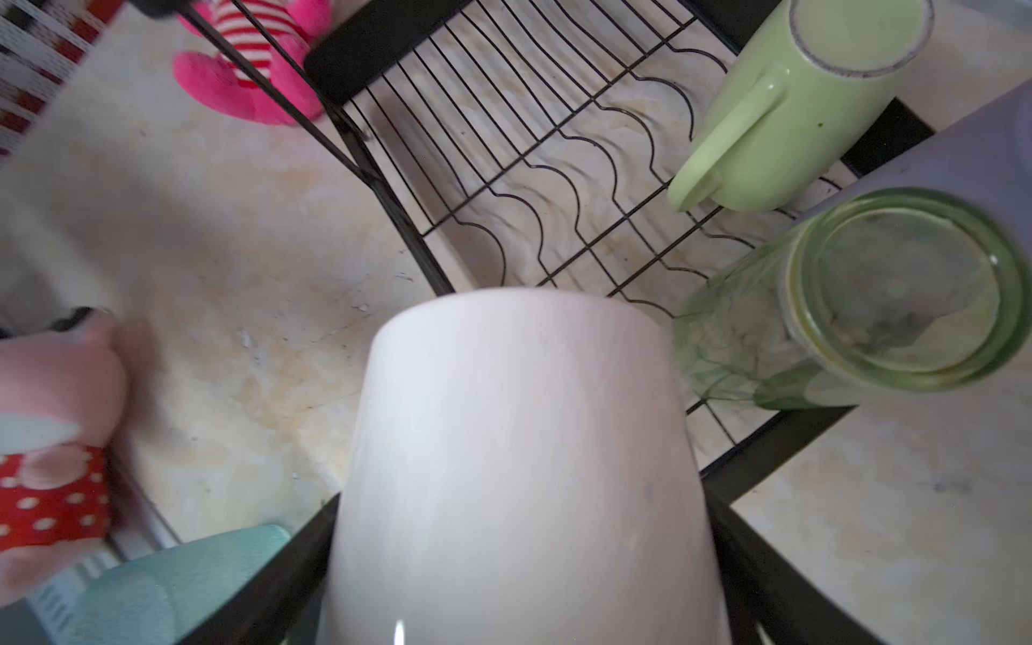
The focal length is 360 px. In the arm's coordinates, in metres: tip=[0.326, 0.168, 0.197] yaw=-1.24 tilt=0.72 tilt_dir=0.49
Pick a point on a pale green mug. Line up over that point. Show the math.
Pale green mug: pixel (811, 81)
Going straight down, the gripper lands at: (554, 451)
Error right in the image ≈ 0.132 m
Error up in the image ≈ 0.171 m
Image right, in the arm's axes = (cos(yaw), sin(yaw)) = (cos(-1.24), sin(-1.24)) = (0.325, -0.946)
Image up, in the arm's axes = (-sin(yaw), cos(yaw)) = (0.946, 0.325)
Move = error right × image right + error up × image up = 0.132 × (0.325, -0.946) + 0.171 × (0.946, 0.325) = (0.205, -0.069) m
Goal = tip + move = (0.326, 0.168) + (0.205, -0.069) = (0.531, 0.099) m
Distance to move = √(0.205² + (-0.069)²) = 0.216 m
Already lined up (within 0.02 m)? 0.216 ≥ 0.02, so no
